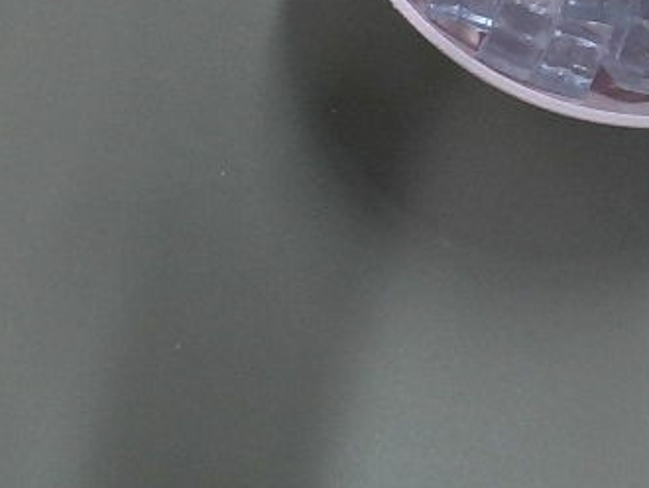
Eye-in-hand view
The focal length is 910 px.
Prompt: Range to the spot at 490,56 (mm)? Format: JSON
Response: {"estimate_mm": 287}

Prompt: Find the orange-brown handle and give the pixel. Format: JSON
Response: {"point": null}

Prompt: Need to know how much deeper the spot at 309,209 is than the ice bowl at 640,115. Give it in mm. Format: JSON
Response: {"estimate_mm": 97}

